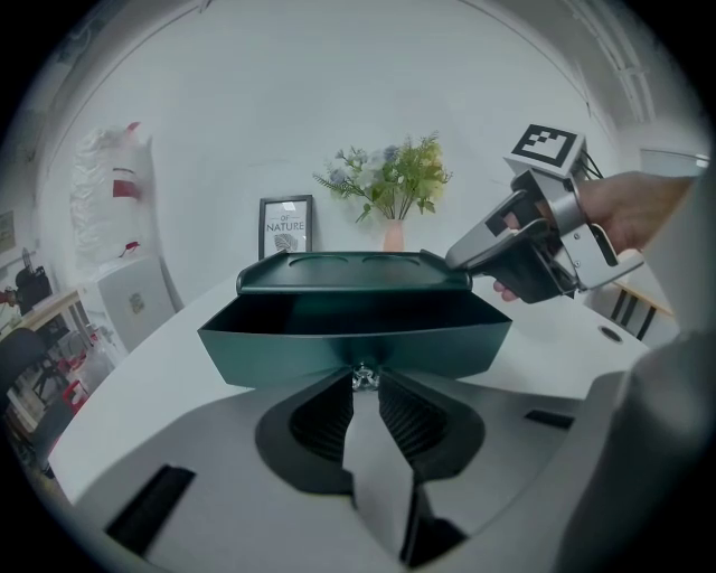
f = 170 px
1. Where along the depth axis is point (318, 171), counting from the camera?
Around 0.414 m.
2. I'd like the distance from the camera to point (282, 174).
Around 0.404 m.
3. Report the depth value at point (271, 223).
Around 0.427 m.
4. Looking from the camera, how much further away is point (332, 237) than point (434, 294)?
Around 0.329 m.
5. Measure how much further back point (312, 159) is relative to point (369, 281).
Around 0.233 m.
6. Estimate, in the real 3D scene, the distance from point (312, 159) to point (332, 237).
Around 0.234 m.
